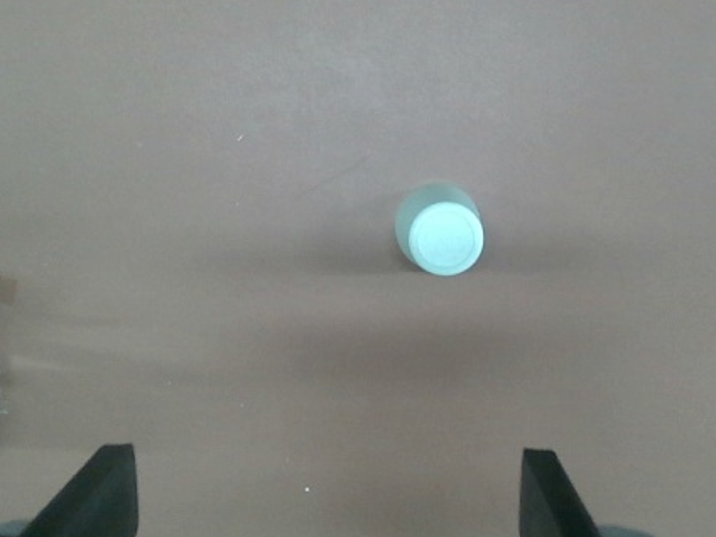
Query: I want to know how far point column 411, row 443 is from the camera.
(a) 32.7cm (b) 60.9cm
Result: (b)
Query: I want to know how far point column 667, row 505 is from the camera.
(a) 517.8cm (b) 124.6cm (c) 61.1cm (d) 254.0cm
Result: (c)
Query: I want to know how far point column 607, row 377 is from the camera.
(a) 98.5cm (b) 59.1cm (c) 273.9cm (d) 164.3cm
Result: (b)
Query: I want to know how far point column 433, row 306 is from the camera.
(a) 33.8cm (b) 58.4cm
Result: (b)
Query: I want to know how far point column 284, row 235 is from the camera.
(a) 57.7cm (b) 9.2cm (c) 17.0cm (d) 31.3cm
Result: (a)
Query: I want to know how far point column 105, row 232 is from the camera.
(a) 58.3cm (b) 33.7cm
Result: (a)
